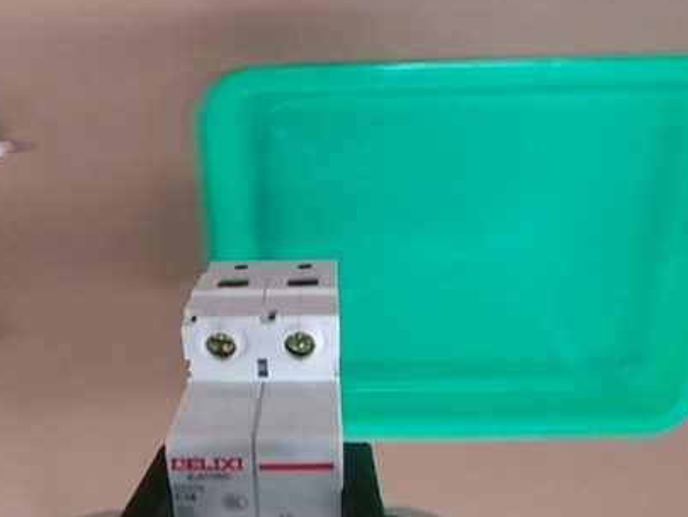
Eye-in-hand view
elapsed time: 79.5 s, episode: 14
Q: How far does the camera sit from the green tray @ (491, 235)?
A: about 44.6 centimetres
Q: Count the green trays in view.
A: One green tray
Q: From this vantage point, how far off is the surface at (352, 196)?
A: about 43.2 centimetres
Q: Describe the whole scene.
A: A white Delixi circuit breaker is at the bottom of the view, between dark gripper fingers. Behind it, an empty green tray lies on a plain brownish-pink surface.
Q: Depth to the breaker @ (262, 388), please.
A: about 14.9 centimetres
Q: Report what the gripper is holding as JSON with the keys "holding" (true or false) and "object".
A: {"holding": true, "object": "white circuit breaker"}
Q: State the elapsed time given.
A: The elapsed time is 79.5 s.
